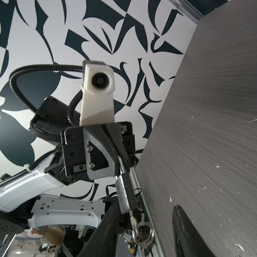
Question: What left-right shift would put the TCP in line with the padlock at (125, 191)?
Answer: 1.6 centimetres left.

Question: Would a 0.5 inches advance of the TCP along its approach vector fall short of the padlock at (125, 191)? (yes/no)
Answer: Yes.

